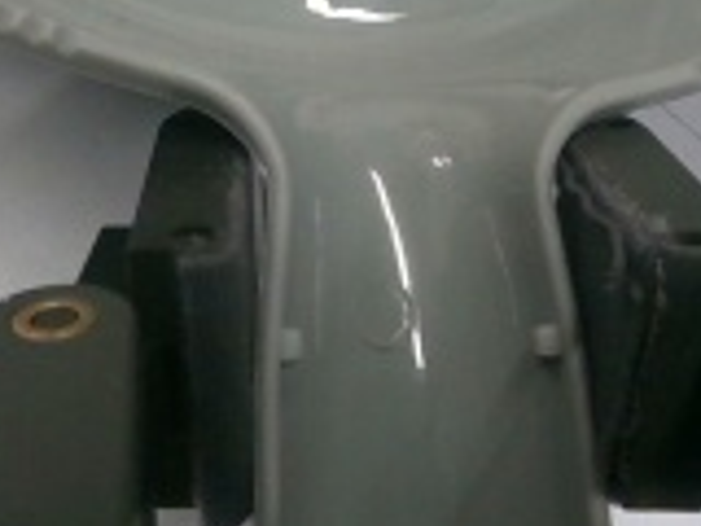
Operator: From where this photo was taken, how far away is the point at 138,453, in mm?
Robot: around 64mm
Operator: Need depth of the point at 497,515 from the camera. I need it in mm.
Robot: around 85mm
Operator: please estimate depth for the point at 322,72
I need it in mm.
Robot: around 113mm
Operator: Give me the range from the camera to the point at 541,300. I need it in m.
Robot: around 0.092m
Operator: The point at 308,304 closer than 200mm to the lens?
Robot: yes
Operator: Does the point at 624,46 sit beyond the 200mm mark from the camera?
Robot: no
